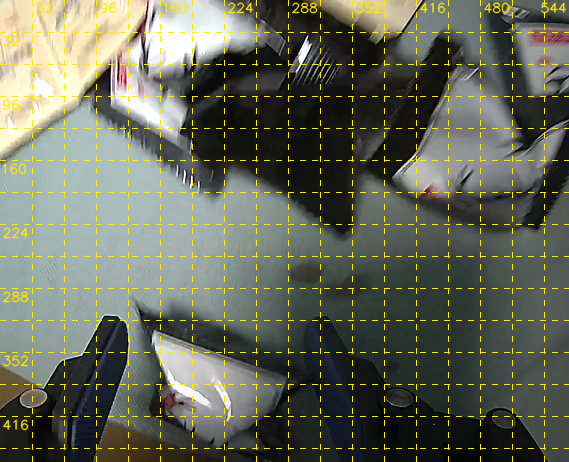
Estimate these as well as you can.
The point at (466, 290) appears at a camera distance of ten centimetres.
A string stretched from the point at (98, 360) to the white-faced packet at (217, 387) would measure four centimetres.
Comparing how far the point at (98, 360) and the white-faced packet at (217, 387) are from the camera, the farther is the white-faced packet at (217, 387).
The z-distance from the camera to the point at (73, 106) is twelve centimetres.
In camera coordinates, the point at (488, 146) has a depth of nine centimetres.
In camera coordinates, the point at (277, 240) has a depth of eleven centimetres.
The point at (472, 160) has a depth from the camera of ten centimetres.
